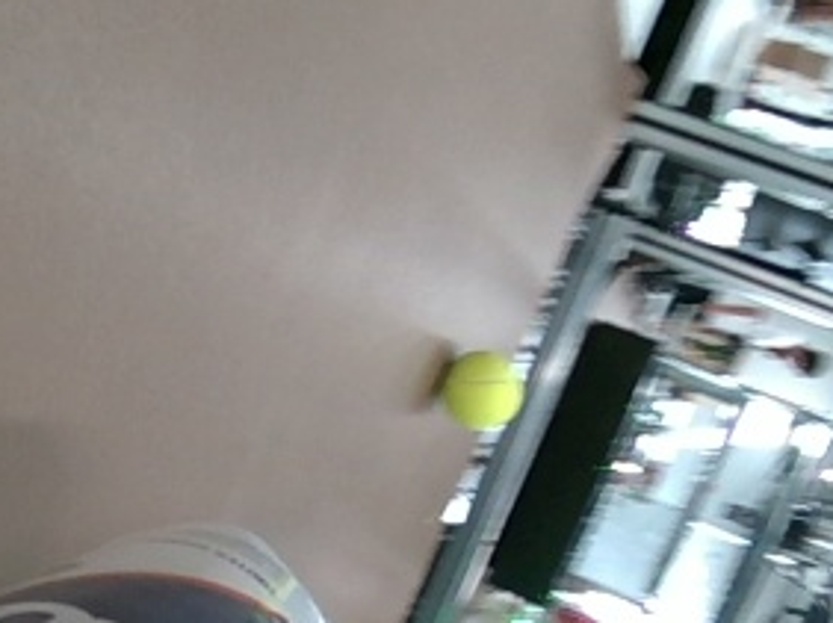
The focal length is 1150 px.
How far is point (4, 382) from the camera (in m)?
0.348
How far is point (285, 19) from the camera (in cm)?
42.0
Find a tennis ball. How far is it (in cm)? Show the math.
Pixel: (480, 397)
Opposite edges: (455, 417), (509, 362)
Span in the image = √((509 − 455)² + (417 − 362)²) = 77 px
Physical span ≈ 6.4 cm
Distance from the camera = focal length × physical span / span in the image = 1150 × 6.4 / 77 = 95.6 cm
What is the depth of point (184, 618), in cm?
17.8
